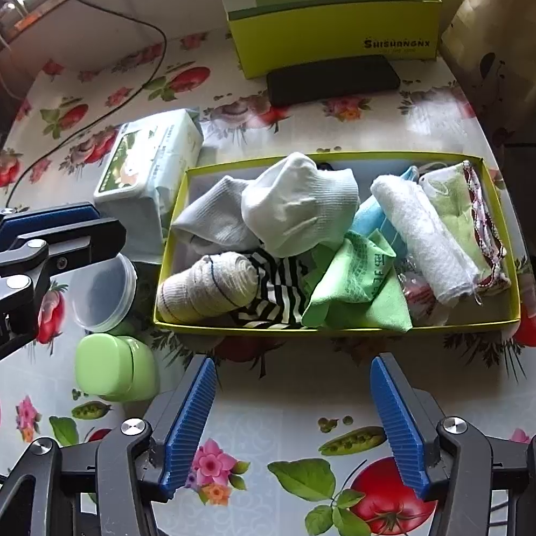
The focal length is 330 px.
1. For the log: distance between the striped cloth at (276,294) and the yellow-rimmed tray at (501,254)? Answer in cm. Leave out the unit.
17.0
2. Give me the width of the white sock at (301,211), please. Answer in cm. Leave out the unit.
8.4
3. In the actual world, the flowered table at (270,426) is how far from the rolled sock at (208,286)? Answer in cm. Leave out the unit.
11.6
